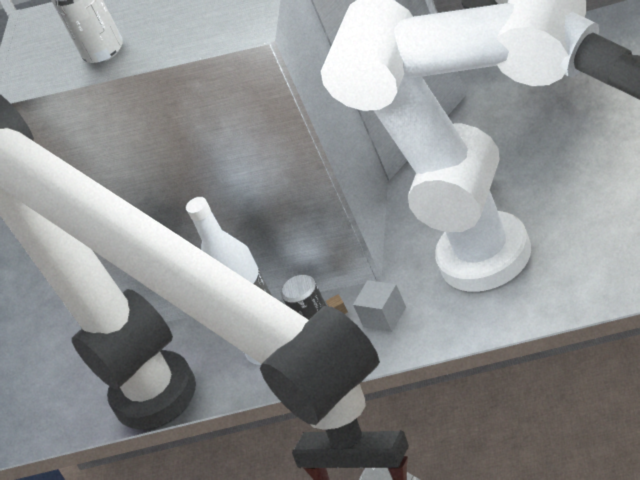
Distance between pixel (374, 124) and the cube @ (379, 305) please
(Unit: feet) Return JSON.
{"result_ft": 1.1}

Along the viewing direction, how far away is the cube @ (379, 305) in feet? Return JSON.
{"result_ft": 9.9}

Estimate how far from the lens pixel (530, 24) is. (Unit: feet) Return JSON.
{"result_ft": 9.1}

Tell me if pixel (542, 297) is nearer to the camera than 5 ft. Return JSON.
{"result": false}

Is pixel (542, 94) in excess of 20 ft from the lens? Return JSON.
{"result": false}

Depth to pixel (407, 71), please. (Unit: feet) Return JSON.
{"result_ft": 9.2}

How far is pixel (407, 71) to pixel (351, 189) in feet? Return JSON.
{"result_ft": 1.0}

From the camera, how far is pixel (394, 19) in feet? Return JSON.
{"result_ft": 9.2}

